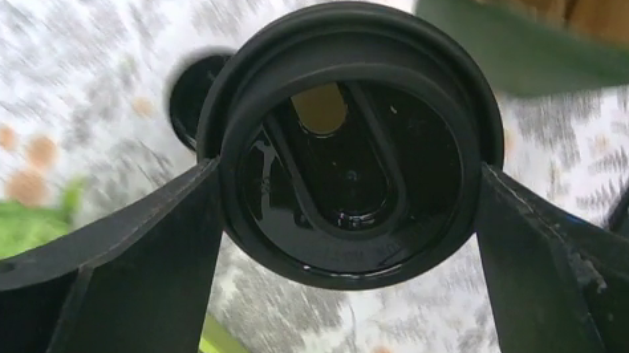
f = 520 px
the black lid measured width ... 0.080 m
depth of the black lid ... 0.144 m
